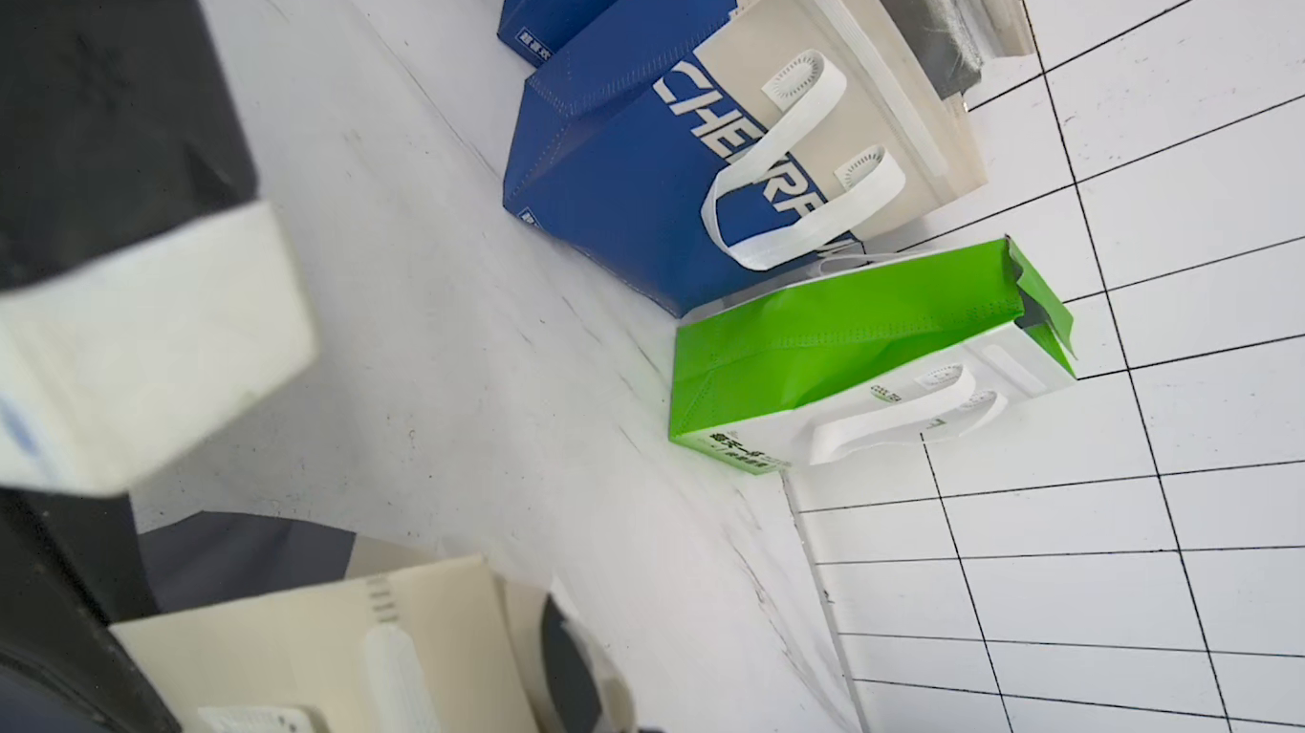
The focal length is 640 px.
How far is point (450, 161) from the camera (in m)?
0.447
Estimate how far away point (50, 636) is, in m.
0.121
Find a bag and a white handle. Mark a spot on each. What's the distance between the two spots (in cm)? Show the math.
Bag: at (889, 352), depth: about 41.4 cm
White handle: at (902, 420), depth: about 42.2 cm
Offset in the image plane: about 4.3 cm
Depth offset = 42.2 - 41.4 = 0.8 cm
Straight-line distance = sqrt(offset in the image plane^2 + depth offset^2) = sqrt(4.3^2 + 0.8^2) = 4.4 cm
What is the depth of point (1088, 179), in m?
0.468
